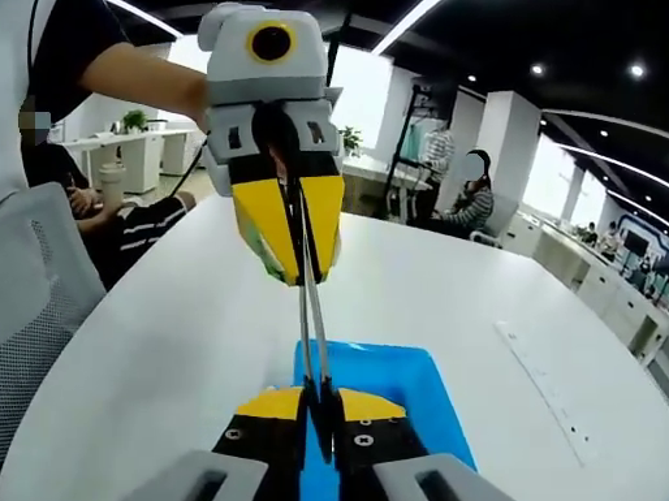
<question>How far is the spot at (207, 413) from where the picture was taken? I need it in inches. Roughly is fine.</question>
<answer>7 inches.</answer>
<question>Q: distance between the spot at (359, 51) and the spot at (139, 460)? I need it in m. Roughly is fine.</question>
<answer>4.86 metres.</answer>
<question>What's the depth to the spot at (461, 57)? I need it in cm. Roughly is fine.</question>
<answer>298 centimetres.</answer>
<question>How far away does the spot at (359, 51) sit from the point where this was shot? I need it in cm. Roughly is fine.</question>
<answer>357 centimetres.</answer>
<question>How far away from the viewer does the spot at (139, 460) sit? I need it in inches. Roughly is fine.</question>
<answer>4 inches.</answer>
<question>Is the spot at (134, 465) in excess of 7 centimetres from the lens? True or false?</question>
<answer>True.</answer>
